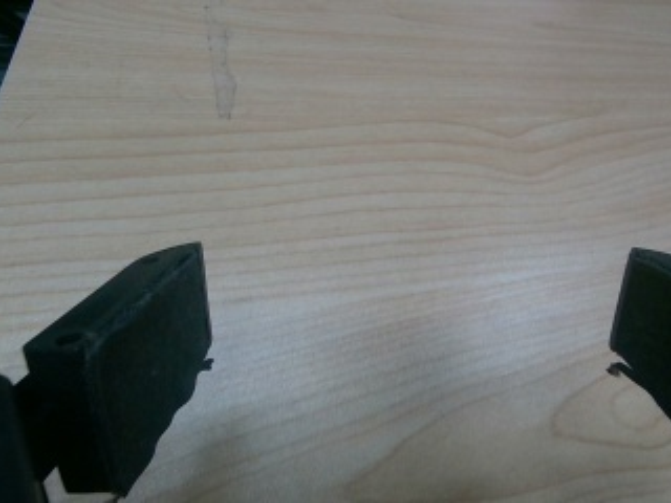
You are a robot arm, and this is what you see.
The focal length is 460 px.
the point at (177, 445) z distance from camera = 0.11 m
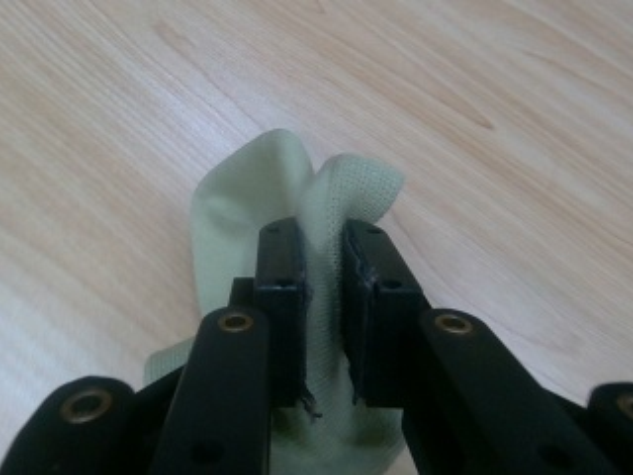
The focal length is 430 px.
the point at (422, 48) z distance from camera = 0.20 m
